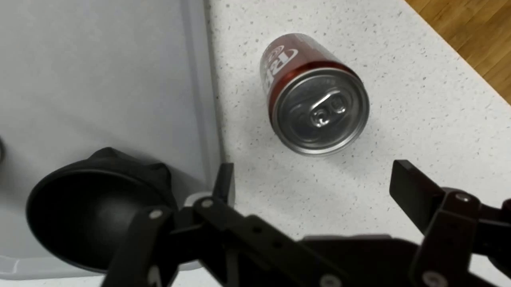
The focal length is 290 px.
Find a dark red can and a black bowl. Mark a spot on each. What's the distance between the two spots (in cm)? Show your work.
Dark red can: pixel (315, 99), depth ≈ 16.3 cm
Black bowl: pixel (92, 215), depth ≈ 28.0 cm
Offset in the image plane ≈ 21.3 cm
Depth offset = 28.0 - 16.3 = 11.7 cm
Straight-line distance = √(offset in the image plane² + depth offset²) = √(21.3² + 11.7²) = 24.3 cm
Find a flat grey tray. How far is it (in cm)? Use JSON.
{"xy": [120, 79], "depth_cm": 24.7}
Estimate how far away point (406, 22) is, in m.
0.237
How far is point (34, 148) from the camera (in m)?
0.275
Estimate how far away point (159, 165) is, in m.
0.285
